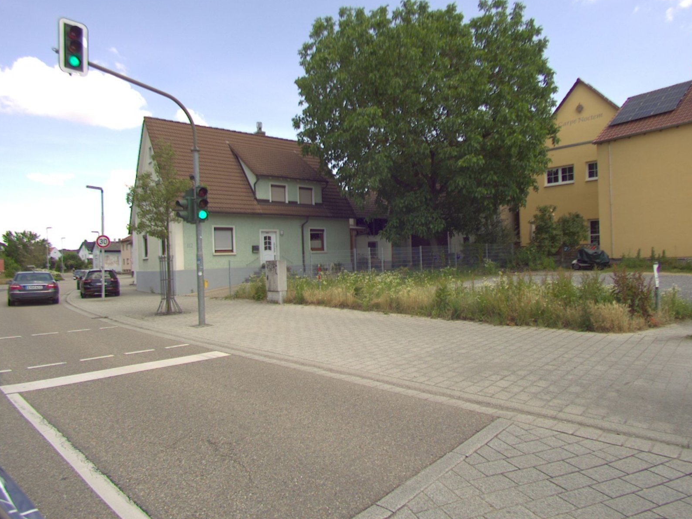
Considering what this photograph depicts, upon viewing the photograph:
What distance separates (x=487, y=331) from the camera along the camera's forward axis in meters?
8.81

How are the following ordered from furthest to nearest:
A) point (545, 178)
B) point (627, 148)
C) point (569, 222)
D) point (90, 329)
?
point (545, 178) → point (569, 222) → point (627, 148) → point (90, 329)

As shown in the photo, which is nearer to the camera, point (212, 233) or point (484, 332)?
point (484, 332)

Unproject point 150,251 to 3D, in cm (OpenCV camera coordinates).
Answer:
(-1147, -44, 2535)

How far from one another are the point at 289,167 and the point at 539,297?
20.1 m

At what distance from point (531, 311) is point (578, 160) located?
24368mm

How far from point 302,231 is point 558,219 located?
1555 cm

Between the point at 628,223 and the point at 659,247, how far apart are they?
1.84 meters

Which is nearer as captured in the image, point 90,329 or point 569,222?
point 90,329

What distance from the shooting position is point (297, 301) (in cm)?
1537

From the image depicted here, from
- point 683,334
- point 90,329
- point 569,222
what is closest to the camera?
point 683,334

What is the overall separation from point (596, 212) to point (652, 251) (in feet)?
24.7

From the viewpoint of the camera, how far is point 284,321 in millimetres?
11333

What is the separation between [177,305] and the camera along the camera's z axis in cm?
1631

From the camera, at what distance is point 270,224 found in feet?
82.4

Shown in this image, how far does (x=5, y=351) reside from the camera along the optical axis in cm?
781

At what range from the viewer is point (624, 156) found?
2275cm

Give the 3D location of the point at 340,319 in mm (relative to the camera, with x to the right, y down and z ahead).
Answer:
(-143, 1489, 11071)

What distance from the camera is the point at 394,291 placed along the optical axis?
1479cm

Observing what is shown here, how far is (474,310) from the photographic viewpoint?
10.5m

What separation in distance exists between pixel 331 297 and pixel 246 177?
13615 millimetres

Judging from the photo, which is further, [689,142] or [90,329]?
[689,142]

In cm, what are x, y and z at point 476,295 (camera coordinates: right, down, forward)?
(361, 97, 1216)
